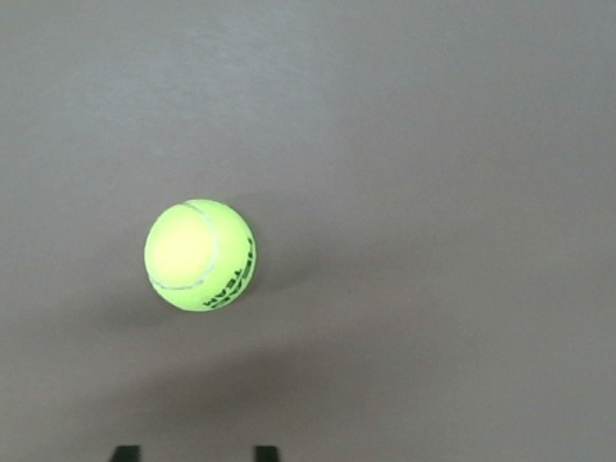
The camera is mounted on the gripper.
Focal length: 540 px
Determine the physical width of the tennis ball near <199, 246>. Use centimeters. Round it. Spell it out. six centimetres
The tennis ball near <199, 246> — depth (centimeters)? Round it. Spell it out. thirty centimetres
